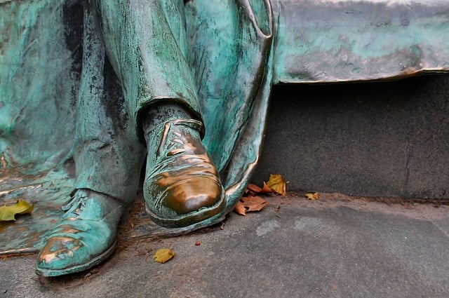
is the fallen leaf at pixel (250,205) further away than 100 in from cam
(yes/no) no
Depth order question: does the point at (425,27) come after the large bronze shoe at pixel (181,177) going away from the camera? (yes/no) yes
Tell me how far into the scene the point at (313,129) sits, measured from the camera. about 164.0 cm
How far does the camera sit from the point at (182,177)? about 106.8 cm
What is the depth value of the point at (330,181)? about 165.6 cm
